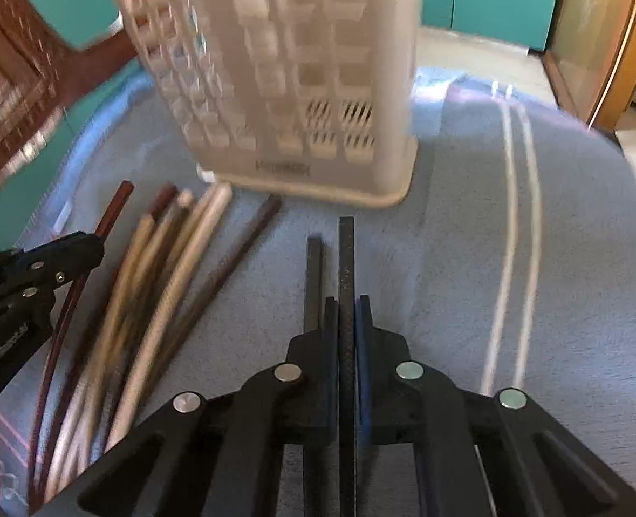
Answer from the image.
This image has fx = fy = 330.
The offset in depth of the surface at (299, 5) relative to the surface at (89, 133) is -0.120 meters.
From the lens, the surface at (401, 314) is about 0.134 meters away.
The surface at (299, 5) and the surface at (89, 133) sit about 0.216 meters from each other.
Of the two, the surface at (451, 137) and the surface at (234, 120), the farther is the surface at (451, 137).
